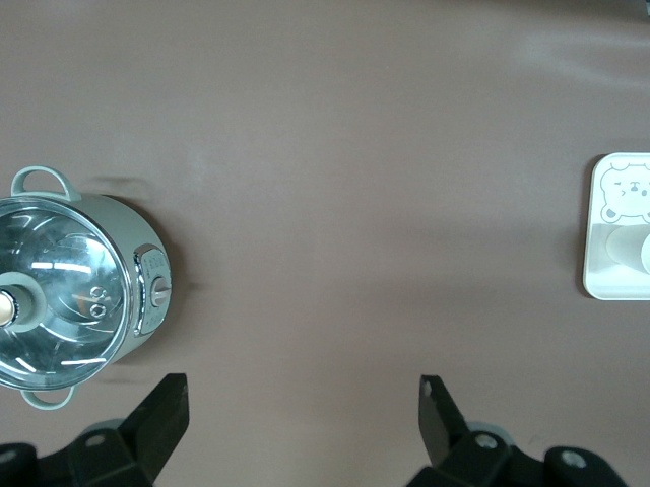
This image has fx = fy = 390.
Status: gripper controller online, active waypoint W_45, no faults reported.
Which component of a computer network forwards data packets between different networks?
A router.

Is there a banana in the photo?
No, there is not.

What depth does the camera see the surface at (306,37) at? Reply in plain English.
The camera is 565 mm from the surface at (306,37).

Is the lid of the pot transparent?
Yes, the lid of the pot is transparent.

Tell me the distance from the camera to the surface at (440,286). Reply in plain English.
Estimated at 606 mm.

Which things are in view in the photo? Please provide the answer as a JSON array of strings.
["pale green electric pot with a glass lid", "white tray with a bear drawing", "white cylindrical object on the tray", "black gripper fingers", "plain greyish-brown surface"]

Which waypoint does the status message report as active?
W_45

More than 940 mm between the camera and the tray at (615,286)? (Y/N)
N

